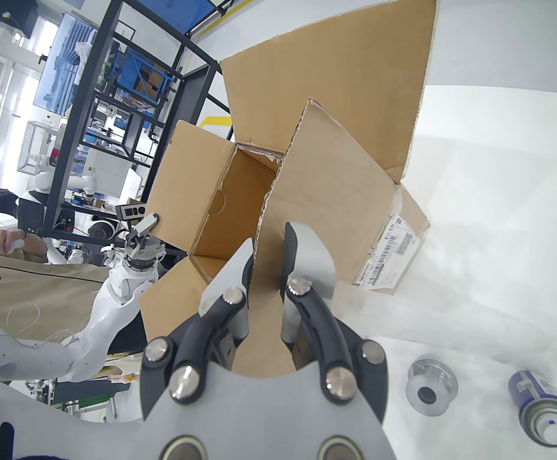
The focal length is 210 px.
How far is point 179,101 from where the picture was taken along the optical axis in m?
1.021

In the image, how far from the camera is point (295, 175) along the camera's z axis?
0.113 meters

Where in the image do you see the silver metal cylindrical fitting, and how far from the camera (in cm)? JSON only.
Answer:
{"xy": [431, 388], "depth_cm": 23.5}

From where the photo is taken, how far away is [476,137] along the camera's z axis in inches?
11.21

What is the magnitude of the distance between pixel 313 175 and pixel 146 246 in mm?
434

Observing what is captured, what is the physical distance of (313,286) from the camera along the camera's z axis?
85 millimetres

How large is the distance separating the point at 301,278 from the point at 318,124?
80 mm

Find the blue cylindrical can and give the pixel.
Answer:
(533, 405)

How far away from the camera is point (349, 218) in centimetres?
15.5

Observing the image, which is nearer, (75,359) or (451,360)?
(451,360)

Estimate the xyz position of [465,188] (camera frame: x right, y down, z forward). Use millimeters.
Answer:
(281, -65, 288)

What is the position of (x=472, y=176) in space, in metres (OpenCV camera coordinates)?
(0.288, -0.082, 0.284)

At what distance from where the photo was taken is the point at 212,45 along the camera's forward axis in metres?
2.776

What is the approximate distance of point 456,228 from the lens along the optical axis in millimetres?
290

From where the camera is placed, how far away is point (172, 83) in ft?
11.319

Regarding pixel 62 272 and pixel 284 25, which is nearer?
pixel 62 272

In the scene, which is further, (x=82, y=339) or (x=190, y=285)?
(x=82, y=339)

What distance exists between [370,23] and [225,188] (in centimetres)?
29.6

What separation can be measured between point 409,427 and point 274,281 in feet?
1.148
